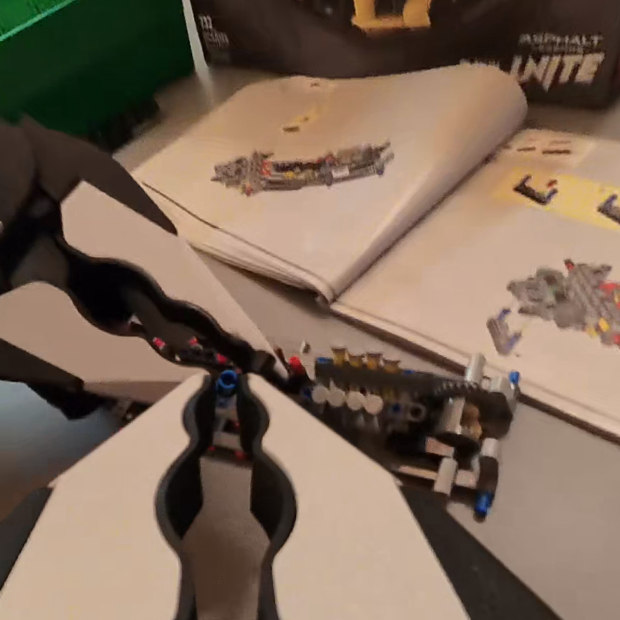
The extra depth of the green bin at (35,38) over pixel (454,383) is 10.7 inches.
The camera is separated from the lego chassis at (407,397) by 9.9 inches.
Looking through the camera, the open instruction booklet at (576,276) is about 12.5 inches away.
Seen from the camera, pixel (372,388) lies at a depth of 10.3 inches.
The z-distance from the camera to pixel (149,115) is 22.1 inches.
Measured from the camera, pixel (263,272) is 14.3 inches away.
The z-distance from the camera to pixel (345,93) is 20.1 inches.
